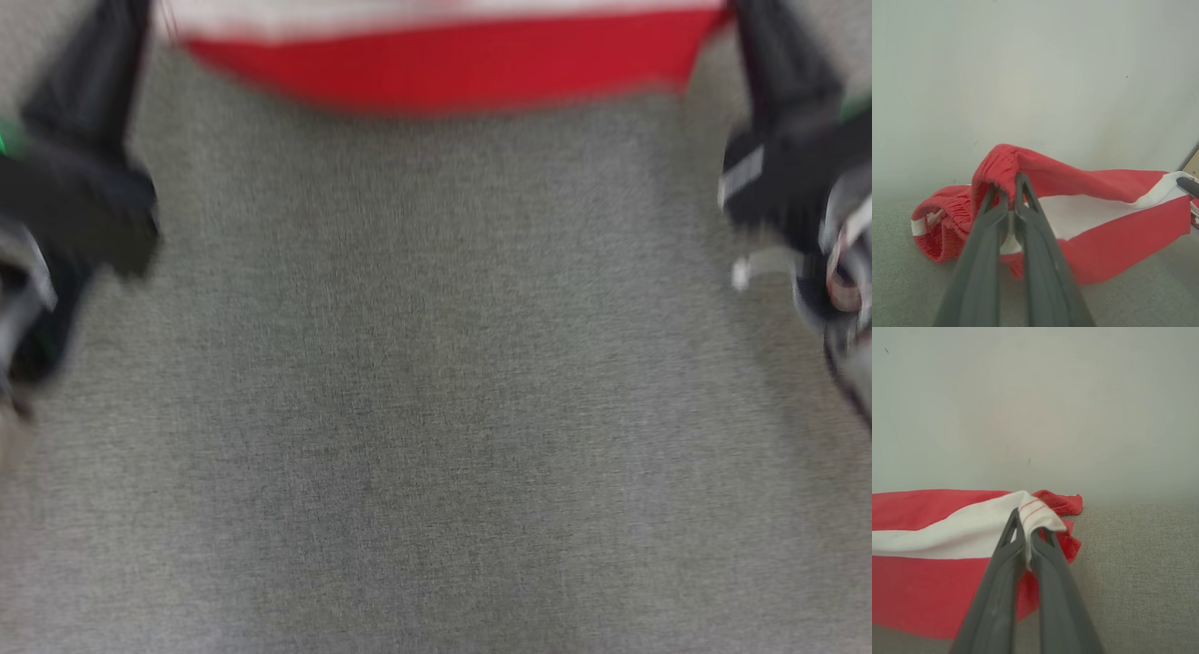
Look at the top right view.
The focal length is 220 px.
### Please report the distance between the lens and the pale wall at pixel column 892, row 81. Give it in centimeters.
Roughly 28.6 cm

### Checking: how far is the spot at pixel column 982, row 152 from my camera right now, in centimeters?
Roughly 44.3 cm

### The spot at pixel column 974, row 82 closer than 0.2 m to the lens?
No

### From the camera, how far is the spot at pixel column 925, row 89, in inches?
Roughly 12.6 in

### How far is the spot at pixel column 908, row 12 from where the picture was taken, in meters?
Roughly 0.264 m

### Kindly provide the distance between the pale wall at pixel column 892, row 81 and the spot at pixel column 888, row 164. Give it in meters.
Roughly 0.136 m

